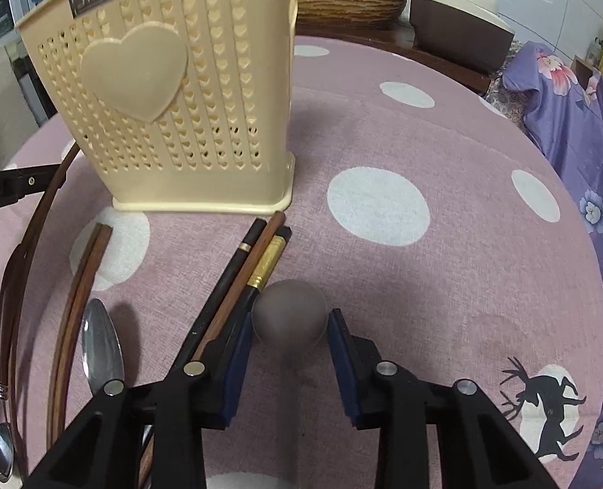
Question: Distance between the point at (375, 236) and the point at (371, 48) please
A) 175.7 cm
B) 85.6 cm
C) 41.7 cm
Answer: C)

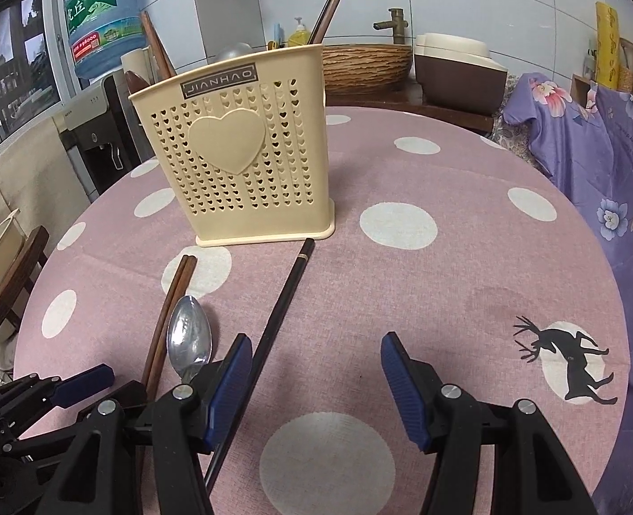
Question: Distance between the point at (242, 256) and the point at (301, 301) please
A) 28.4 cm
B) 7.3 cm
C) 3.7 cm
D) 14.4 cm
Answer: B)

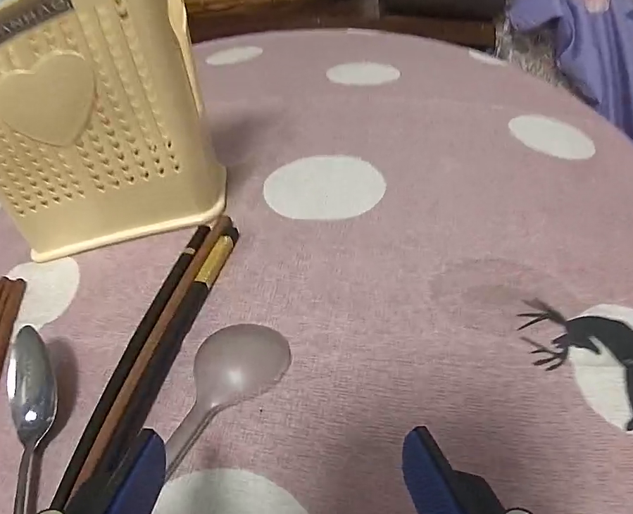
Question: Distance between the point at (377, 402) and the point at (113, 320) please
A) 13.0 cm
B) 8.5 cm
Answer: A)

